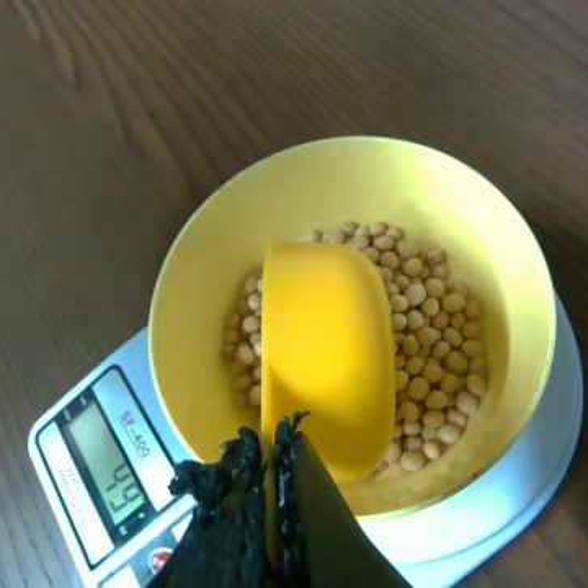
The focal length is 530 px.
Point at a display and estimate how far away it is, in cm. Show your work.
Position in the image: (115, 479)
Edges: (81, 414), (130, 513)
Apparent size = sqrt((130 - 81)^2 + (513 - 414)^2) = 110 px
True size: about 5.0 cm
Depth = focal length * true size / apparent size = 530 * 5.0 / 110 = 24.1 cm
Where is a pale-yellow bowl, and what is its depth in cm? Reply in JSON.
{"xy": [329, 182], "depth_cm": 18.8}
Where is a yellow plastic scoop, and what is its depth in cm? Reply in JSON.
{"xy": [329, 376], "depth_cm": 11.7}
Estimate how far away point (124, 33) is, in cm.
36.1
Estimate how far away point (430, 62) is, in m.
0.281
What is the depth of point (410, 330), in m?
0.182
